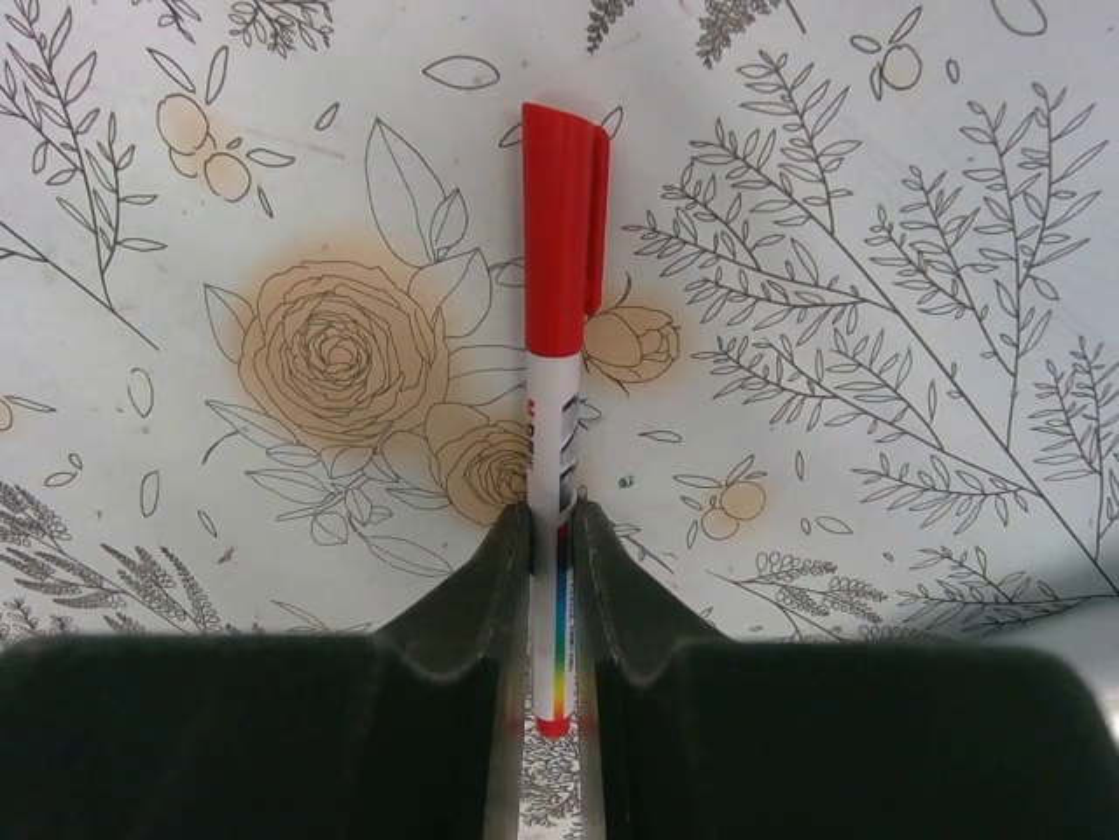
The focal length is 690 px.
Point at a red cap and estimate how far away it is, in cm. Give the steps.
Position in the image: (565, 147)
Edges: (566, 114), (566, 356)
Size in pixels = 356 - 114 = 242 px
Actual size ≈ 4.0 cm
Distance from the camera = focal length × actual size / size in pixels = 690 × 4.0 / 242 = 11.4 cm
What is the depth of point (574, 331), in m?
0.124
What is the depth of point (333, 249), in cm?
12.6
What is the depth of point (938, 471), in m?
0.145
